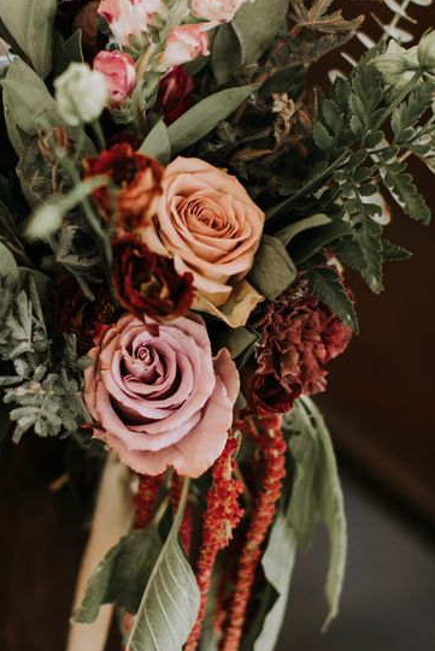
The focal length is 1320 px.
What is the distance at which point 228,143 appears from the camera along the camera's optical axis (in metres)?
0.76

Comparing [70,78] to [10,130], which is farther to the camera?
[10,130]

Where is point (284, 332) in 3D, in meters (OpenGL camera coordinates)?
(0.04, 0.00, -0.73)

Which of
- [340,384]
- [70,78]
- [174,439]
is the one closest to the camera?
[70,78]

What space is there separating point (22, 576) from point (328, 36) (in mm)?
476

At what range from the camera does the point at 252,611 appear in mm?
928

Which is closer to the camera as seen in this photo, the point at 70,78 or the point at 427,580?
the point at 70,78

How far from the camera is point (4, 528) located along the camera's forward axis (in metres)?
0.96

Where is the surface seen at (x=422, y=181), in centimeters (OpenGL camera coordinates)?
(26, 19, -171)

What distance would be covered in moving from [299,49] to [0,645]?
0.53 metres

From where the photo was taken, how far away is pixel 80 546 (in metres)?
1.01

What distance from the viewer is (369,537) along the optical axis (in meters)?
2.49

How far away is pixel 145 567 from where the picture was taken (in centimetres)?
81

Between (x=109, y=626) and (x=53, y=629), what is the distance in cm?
5

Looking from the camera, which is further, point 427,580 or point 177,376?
point 427,580

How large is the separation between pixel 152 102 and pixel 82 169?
7cm

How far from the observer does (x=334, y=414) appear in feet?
6.09

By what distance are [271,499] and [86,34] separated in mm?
310

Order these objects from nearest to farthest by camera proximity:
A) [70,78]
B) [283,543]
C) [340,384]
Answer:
[70,78] < [283,543] < [340,384]

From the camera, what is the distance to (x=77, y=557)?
39.9 inches

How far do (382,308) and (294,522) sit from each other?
38.3 inches

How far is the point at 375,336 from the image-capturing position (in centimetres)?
184

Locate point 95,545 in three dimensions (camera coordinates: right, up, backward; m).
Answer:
(-0.08, -0.15, -0.92)
